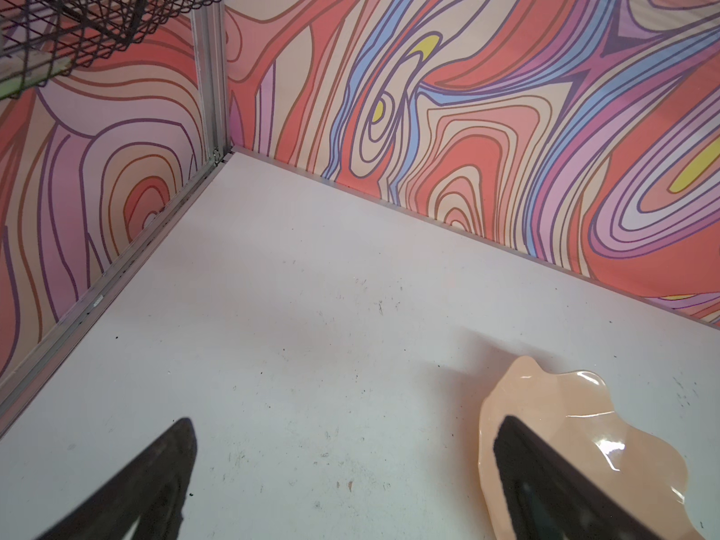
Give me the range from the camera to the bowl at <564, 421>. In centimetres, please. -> approximately 38.4 cm
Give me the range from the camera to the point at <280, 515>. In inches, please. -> approximately 10.6 in
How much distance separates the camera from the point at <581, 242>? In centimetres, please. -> approximately 59.9 cm
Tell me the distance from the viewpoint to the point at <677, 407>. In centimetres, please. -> approximately 48.7 cm
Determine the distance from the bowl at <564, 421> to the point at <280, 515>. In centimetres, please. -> approximately 34.0 cm
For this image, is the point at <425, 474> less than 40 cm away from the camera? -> yes
